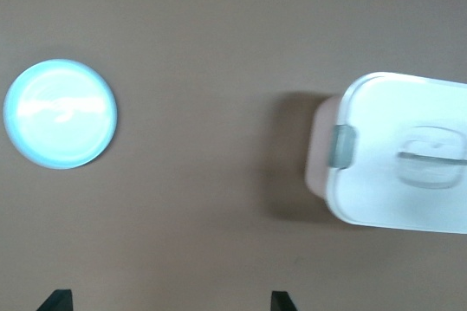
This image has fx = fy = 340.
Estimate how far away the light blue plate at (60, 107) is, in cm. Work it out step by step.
Physical span ≈ 19.0 cm
Edges: (3, 114), (116, 114)
Apparent span = 116 - 3 = 113 px
Depth = focal length × physical span / apparent span = 340 × 19.0 / 113 = 57.2 cm
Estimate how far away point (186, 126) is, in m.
0.629
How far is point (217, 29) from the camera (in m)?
0.608
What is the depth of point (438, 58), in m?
0.668
